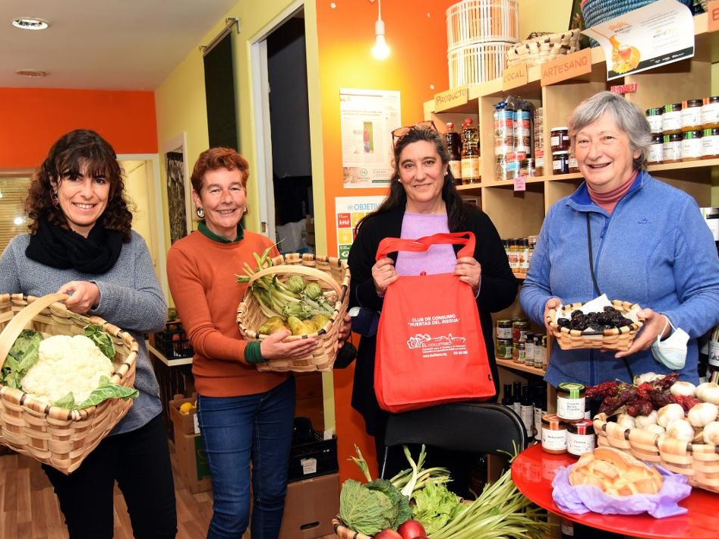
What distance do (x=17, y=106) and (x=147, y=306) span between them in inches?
203

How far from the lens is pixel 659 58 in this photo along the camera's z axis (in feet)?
6.98

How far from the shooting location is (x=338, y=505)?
3038mm

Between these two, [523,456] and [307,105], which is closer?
[523,456]

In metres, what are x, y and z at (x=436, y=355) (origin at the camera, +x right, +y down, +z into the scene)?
(0.23, 0.26, 1.91)

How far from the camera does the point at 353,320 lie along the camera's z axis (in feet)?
7.10

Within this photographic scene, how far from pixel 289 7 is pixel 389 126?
0.82m

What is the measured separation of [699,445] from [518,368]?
5.56 feet

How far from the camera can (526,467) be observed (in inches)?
55.5

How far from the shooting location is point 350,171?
3.20 metres

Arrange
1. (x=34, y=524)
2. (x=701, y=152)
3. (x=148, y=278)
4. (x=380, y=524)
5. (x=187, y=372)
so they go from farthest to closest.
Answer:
(x=187, y=372) > (x=34, y=524) > (x=701, y=152) > (x=148, y=278) > (x=380, y=524)

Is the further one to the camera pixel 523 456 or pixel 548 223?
pixel 548 223

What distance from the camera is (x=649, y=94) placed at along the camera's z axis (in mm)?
2267

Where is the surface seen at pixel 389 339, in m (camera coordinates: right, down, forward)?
(0.09, 0.21, 1.90)

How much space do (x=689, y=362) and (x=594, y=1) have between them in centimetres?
134

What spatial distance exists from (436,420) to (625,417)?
64cm

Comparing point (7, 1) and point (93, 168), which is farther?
point (7, 1)

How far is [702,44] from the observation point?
7.10ft

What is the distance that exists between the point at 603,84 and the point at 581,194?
977mm

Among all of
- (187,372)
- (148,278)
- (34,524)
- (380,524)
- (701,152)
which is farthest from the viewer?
(187,372)

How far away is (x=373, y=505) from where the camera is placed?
141cm

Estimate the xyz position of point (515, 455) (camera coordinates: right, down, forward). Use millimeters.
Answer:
(395, 471, 1641)

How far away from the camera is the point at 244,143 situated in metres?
4.02
